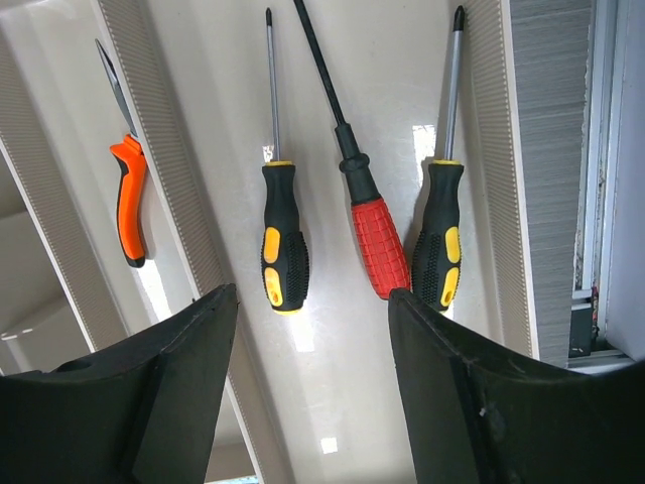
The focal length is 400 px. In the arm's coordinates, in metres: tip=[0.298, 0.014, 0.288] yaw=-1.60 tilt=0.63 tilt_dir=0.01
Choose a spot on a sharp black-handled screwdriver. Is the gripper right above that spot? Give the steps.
Sharp black-handled screwdriver: pixel (437, 251)
Going straight down, the gripper lands at: (317, 240)
Error right in the picture ~ 0.065 m
Error up in the picture ~ 0.000 m
Picture right, in the arm's axes = (cos(yaw), sin(yaw)) = (cos(-1.60), sin(-1.60)) = (-0.029, -1.000)
Picture up, in the arm's axes = (-sin(yaw), cos(yaw)) = (1.000, -0.029)
Move = error right * picture right + error up * picture up = 0.065 * (-0.029, -1.000) + 0.000 * (1.000, -0.029) = (-0.002, -0.065) m
Target = tip + move = (0.298, 0.014) + (-0.002, -0.065) = (0.296, -0.051) m
Length of the move = sqrt((-0.002)**2 + (-0.065)**2) = 0.065 m
Lined up (within 0.02 m)? 0.065 >= 0.02, so no
